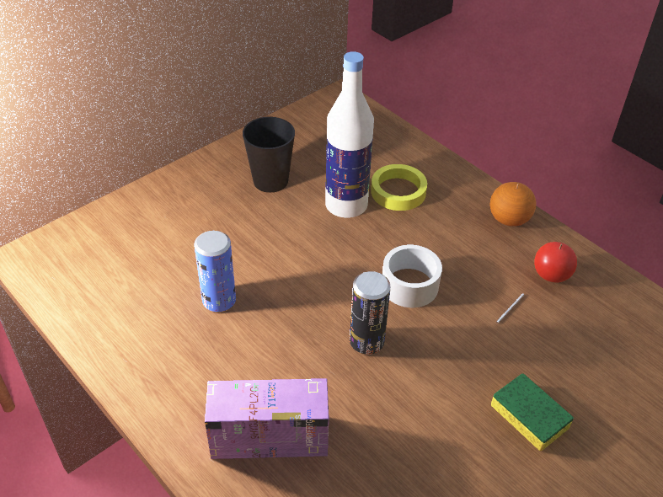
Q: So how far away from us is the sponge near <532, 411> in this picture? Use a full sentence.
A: Relative to the camera, the sponge near <532, 411> sits at a depth of 111.1 cm.
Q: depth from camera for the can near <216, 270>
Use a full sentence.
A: The can near <216, 270> appears at a camera distance of 118.6 cm.
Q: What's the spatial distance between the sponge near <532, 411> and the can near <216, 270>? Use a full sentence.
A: In the real scene, the sponge near <532, 411> and the can near <216, 270> are separated by 49.2 cm, point to point.
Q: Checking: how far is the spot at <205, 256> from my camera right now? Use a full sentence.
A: The distance from the camera to the spot at <205, 256> is 116.5 cm.
